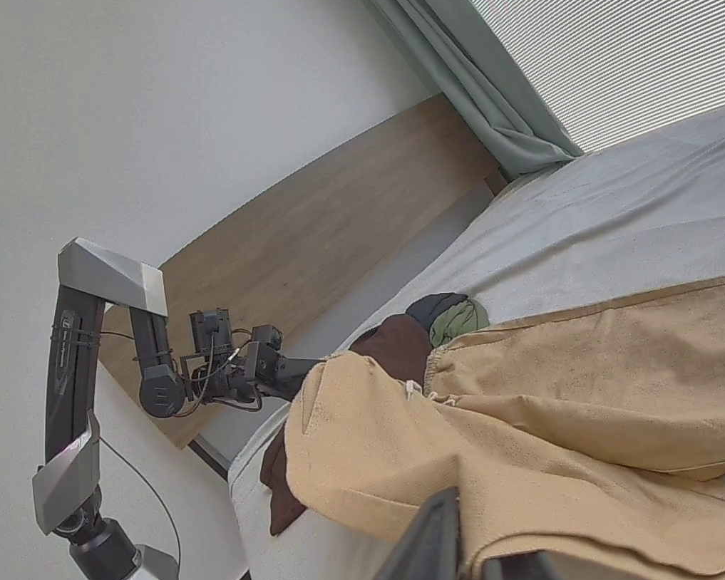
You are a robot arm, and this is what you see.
How far away from the viewer does pixel (676, 104) sit, in inches?
=> 32.1 inches
How far back from the lens is pixel (543, 90), in inches?
=> 44.7 inches
distance from camera to pixel (567, 444), in inches?
=> 10.3 inches
